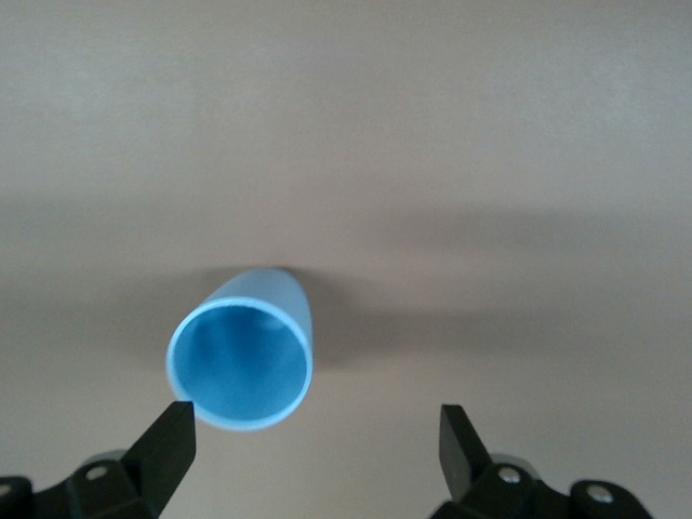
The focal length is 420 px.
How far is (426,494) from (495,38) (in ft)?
1.218

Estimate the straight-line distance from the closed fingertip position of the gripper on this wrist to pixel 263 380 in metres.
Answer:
0.129

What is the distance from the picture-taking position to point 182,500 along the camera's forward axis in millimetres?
369

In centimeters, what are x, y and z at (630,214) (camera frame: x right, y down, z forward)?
(21.0, -3.5, 30.9)

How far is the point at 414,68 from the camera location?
0.921 feet

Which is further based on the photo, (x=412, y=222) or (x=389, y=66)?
(x=412, y=222)

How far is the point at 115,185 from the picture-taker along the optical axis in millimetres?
298

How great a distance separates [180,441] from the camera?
13.7cm

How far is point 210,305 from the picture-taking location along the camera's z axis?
0.225 metres

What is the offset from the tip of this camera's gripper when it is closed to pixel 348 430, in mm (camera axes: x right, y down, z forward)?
(11, 84, 190)

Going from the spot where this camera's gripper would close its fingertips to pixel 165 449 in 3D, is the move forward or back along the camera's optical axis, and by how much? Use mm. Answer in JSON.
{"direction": "back", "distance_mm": 37}

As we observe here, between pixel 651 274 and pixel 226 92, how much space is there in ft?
1.128

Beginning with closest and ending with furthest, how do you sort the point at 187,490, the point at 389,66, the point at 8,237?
1. the point at 389,66
2. the point at 8,237
3. the point at 187,490

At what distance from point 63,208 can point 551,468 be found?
45.1 cm

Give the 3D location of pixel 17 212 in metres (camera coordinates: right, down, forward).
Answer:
(-0.241, -0.035, 0.301)

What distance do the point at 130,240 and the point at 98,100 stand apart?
0.099 metres

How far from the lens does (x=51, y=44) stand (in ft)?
0.897

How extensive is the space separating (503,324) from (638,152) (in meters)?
0.158

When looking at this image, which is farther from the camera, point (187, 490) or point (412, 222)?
point (187, 490)

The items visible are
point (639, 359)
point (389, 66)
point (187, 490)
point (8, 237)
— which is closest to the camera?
point (389, 66)

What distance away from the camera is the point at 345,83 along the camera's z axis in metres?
0.283

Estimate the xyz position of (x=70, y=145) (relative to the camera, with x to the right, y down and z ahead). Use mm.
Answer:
(-194, -81, 290)

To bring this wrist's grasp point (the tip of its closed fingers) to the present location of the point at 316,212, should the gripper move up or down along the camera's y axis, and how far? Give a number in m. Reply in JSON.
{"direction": "up", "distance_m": 0.095}

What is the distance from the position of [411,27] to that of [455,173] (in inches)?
3.99

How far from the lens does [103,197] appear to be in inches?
11.80

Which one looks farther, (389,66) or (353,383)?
(353,383)

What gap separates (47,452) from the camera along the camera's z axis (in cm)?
35.4
